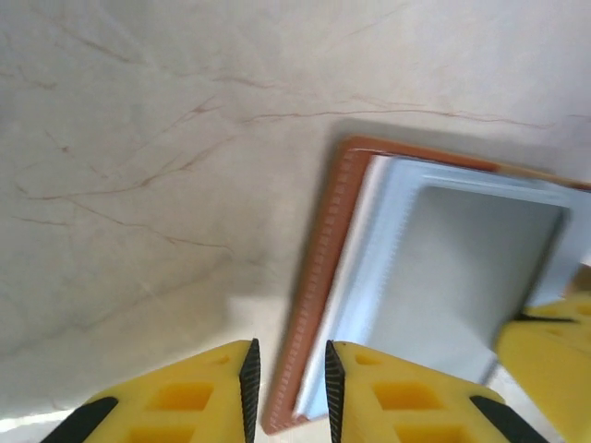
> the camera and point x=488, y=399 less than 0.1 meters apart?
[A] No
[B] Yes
B
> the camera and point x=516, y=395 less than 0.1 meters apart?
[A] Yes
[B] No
B
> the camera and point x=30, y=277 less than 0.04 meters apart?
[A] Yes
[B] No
B
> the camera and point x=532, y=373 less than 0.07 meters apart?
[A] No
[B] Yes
A
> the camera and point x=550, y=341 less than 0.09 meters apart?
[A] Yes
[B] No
B
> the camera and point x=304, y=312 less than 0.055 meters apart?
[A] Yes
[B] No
B
